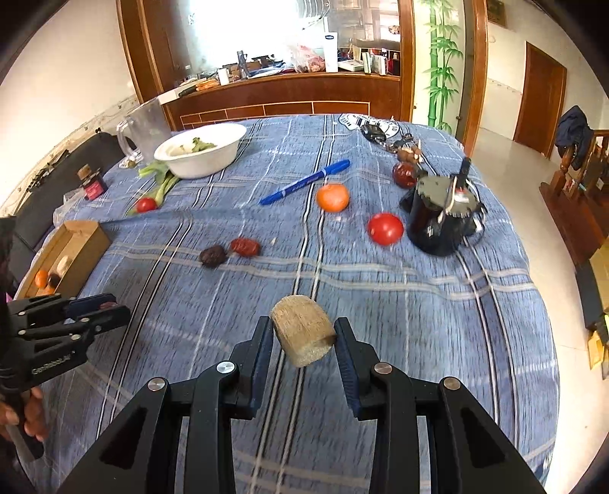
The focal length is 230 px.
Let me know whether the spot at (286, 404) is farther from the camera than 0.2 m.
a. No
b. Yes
a
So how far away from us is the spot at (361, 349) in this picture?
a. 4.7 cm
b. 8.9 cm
b
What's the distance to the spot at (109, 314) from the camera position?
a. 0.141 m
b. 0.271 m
a
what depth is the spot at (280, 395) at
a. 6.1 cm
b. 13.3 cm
b
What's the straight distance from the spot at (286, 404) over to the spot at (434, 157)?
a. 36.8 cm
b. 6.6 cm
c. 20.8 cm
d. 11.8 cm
a
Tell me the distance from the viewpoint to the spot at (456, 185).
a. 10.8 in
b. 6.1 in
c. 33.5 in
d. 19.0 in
b
